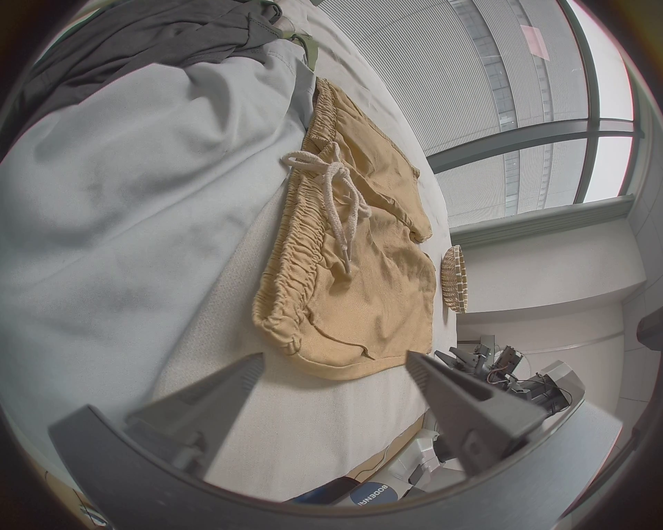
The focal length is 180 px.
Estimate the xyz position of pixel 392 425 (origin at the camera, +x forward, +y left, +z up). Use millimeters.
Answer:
(236, -106, -278)

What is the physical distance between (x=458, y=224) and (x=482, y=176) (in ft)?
2.04

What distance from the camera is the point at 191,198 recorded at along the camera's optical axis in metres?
0.07

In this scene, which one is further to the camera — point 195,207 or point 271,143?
point 271,143

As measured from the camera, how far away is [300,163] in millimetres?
133

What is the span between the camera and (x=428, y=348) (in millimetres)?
374

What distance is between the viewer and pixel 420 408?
34.9 cm

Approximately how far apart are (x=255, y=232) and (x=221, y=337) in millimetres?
74

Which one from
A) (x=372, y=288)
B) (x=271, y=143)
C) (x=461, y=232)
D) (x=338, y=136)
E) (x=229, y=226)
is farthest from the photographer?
(x=461, y=232)

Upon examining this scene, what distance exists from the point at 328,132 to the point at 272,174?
94 mm

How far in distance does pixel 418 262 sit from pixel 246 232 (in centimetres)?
32.0

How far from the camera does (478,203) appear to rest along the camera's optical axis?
4.338 feet

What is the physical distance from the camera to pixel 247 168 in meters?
0.10

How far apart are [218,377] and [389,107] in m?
0.85

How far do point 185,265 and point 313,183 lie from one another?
0.10m

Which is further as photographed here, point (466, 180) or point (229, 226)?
point (466, 180)

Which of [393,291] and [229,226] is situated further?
[393,291]

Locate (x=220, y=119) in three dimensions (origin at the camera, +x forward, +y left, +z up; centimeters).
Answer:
(7.6, 6.5, 8.5)

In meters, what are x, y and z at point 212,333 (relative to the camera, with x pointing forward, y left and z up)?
(0.091, 0.071, -0.041)

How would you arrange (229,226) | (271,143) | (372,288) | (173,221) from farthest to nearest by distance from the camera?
(372,288), (271,143), (229,226), (173,221)

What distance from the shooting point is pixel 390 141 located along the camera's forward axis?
38.1 centimetres

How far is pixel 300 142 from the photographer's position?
0.16 metres

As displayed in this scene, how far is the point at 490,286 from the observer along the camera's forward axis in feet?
4.85
